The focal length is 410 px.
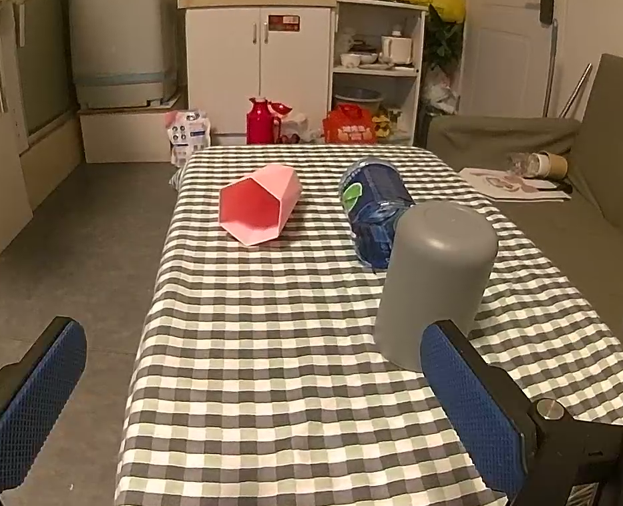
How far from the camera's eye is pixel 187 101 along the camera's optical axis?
1.848 m

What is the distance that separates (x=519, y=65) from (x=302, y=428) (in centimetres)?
187.2

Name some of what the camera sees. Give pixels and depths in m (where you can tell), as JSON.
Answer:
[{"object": "floor", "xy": [54, 270], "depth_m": 1.097}, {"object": "grey cup", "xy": [437, 280], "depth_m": 0.237}, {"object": "blue water bottle", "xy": [373, 209]}, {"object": "pink hexagonal cup", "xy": [261, 206], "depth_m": 0.403}, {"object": "checked tablecloth", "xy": [268, 350], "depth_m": 0.283}]

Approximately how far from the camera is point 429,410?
9.68 inches

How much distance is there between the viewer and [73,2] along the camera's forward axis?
1.383m

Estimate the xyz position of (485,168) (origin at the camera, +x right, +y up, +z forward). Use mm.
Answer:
(539, 241, 1157)

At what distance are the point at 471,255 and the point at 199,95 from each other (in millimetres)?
1887

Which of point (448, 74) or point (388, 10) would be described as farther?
point (448, 74)

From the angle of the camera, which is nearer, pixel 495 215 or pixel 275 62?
pixel 495 215

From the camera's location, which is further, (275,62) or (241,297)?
(275,62)

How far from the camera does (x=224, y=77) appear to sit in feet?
5.911

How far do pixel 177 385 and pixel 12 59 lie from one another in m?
1.544

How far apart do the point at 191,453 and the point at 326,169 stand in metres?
0.435

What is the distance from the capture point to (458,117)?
1.137 metres

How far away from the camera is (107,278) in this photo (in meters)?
1.100

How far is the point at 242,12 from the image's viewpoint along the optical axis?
1645 mm

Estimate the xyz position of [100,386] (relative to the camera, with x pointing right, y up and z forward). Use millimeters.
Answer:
(-448, -308, 783)

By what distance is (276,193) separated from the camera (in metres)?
0.369
